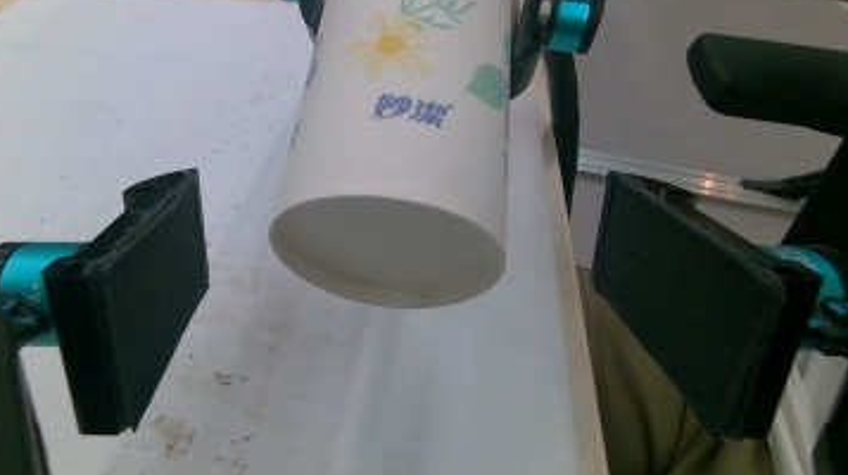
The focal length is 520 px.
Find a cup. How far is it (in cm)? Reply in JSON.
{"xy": [385, 229], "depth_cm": 11.0}
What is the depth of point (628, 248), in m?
0.09
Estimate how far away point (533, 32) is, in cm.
15.9
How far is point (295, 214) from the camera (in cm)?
11.2
